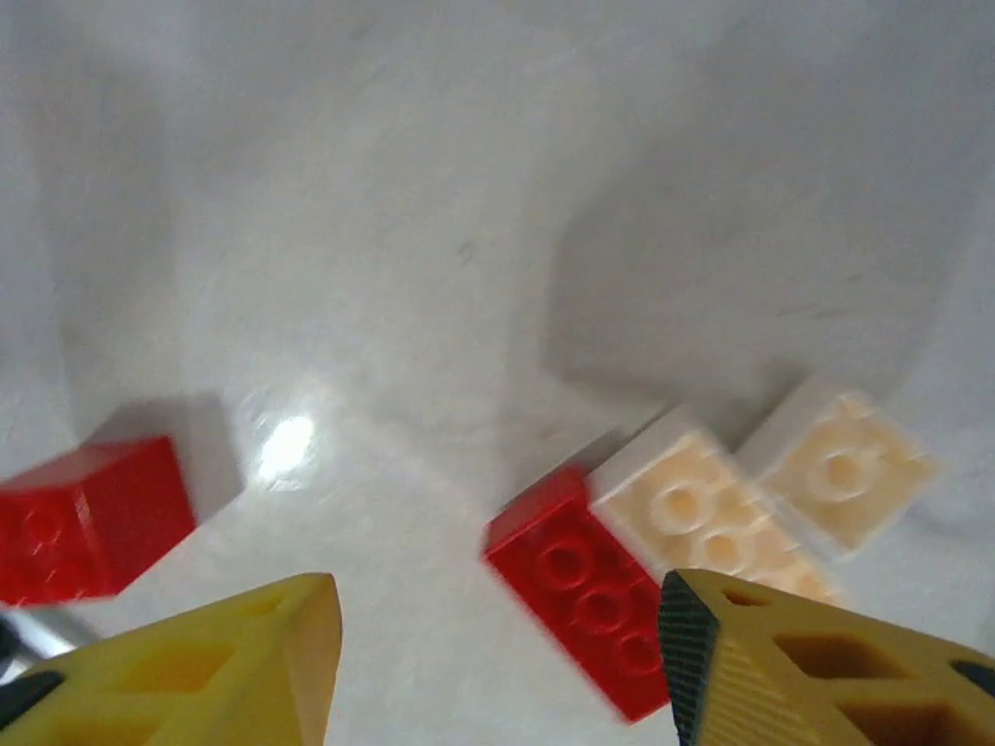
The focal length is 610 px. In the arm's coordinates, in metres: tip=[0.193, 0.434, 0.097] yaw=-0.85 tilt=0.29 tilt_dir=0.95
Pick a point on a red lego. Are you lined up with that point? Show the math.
Red lego: pixel (551, 550)
Spot straight below the gripper: (517, 447)
Gap right in the image ≈ 0.009 m
Gap up in the image ≈ -0.021 m
Image right, in the arm's axes = (cos(yaw), sin(yaw)) = (cos(-0.85), sin(-0.85)) = (0.660, -0.751)
Image up, in the arm's axes = (-sin(yaw), cos(yaw)) = (0.751, 0.660)
Move = gap right × image right + gap up × image up = 0.009 × (0.660, -0.751) + (-0.021) × (0.751, 0.660) = (-0.010, -0.021) m
Goal = tip + move = (0.193, 0.434) + (-0.010, -0.021) = (0.183, 0.413) m
Distance to move = √((-0.010)² + (-0.021)²) = 0.023 m
Lined up (within 0.02 m)? 0.023 ≥ 0.02, so no
